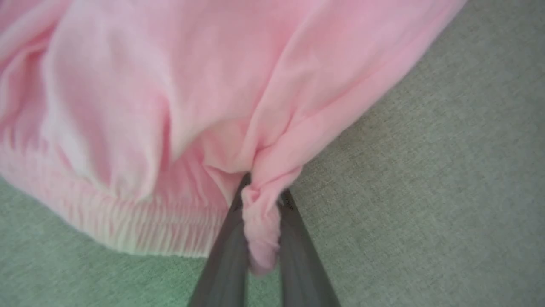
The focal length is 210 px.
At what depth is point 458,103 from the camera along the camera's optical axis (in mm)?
105

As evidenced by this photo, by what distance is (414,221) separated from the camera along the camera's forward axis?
0.320 ft

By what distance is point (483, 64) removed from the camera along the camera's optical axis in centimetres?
10.9

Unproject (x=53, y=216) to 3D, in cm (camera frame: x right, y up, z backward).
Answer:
(-9.7, -3.0, -8.9)

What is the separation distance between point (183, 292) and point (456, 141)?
0.149m

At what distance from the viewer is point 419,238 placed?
97 mm

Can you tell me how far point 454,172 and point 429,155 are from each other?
16 millimetres

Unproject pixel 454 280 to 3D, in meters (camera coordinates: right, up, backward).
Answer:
(0.091, -0.065, -0.099)

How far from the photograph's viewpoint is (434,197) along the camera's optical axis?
0.325ft

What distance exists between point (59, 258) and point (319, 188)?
120 mm

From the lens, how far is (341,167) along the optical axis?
9.7 centimetres

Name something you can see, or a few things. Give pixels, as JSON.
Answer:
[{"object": "gathered waistband", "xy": [141, 226]}]

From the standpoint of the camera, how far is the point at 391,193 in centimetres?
9.8

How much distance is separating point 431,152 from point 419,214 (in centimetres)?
3.1

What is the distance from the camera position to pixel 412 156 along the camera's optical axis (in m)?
0.100
